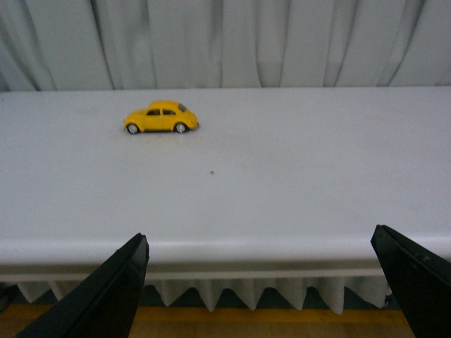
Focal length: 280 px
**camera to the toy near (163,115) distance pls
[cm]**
It's about 48.0cm away.

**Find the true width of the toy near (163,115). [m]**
It's about 0.051m across.

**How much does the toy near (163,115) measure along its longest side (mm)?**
My estimate is 119mm.

